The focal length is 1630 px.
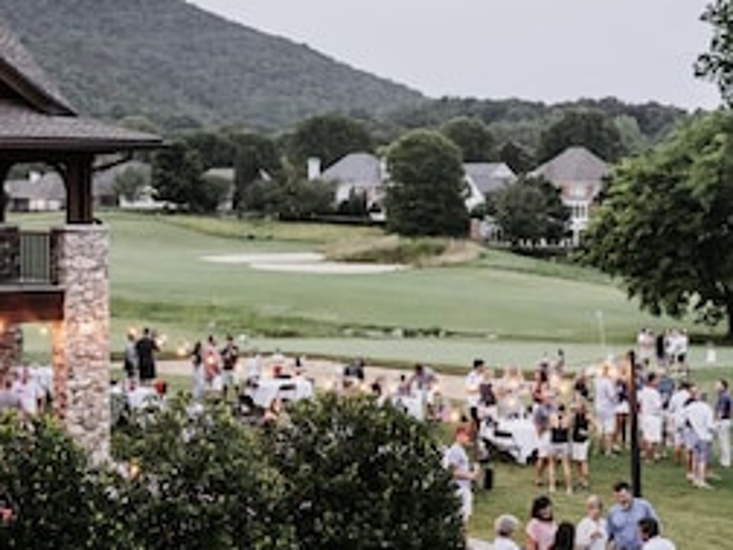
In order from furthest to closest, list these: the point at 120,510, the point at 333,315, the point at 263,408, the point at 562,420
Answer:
the point at 333,315 > the point at 263,408 > the point at 562,420 > the point at 120,510

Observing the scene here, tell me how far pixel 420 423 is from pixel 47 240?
13.8 meters

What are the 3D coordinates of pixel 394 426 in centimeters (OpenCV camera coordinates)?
(28, 152, 1633)

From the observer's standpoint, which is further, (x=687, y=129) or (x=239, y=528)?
(x=687, y=129)

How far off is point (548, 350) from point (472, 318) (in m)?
13.3

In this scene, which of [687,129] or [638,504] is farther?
[687,129]

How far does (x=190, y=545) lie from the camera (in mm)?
14527

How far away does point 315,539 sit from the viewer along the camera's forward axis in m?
15.8

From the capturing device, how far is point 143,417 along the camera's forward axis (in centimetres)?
1633

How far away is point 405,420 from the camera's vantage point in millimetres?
16424

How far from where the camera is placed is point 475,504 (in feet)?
87.4

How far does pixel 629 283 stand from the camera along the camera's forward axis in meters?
67.3

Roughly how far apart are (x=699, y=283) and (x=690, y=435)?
3585 centimetres

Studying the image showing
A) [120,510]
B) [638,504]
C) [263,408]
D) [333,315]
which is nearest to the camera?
[120,510]

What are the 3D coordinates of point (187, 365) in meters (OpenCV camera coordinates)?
(-4.99, 2.52, 45.56)

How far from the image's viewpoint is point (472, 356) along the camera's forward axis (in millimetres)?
49100

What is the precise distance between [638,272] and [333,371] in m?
27.7

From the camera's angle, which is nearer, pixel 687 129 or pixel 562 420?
pixel 562 420

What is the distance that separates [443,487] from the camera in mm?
16373

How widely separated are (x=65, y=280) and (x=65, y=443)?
15016 mm

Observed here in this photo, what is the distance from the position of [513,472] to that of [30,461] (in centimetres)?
1730

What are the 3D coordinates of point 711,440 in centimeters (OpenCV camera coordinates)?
(641, 308, 3012)

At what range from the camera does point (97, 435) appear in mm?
29230
